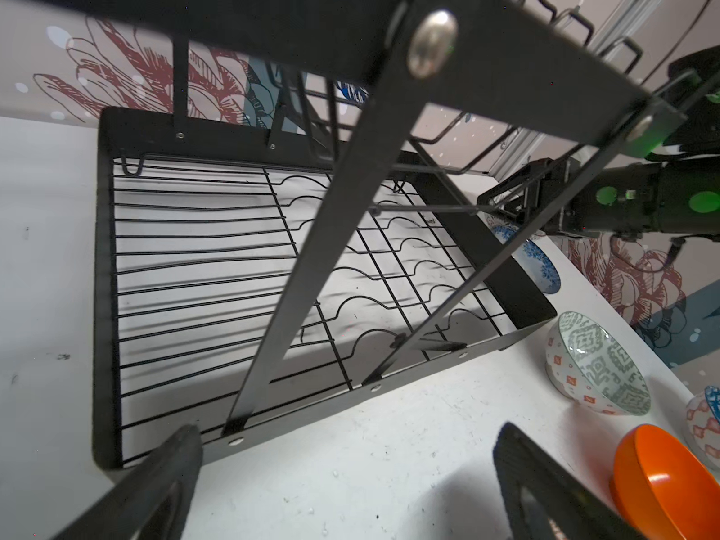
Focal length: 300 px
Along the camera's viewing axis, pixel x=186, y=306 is 245 mm out.
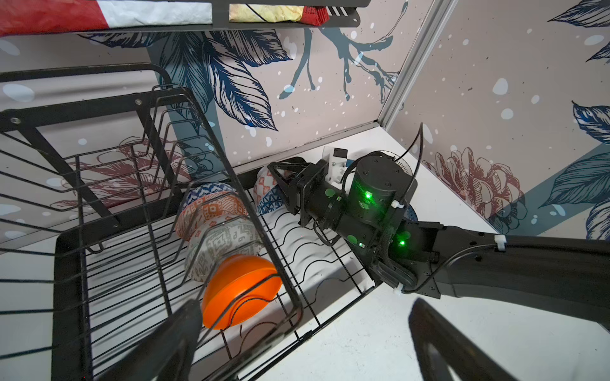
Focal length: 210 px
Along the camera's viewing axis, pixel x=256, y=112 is 489 mm out.
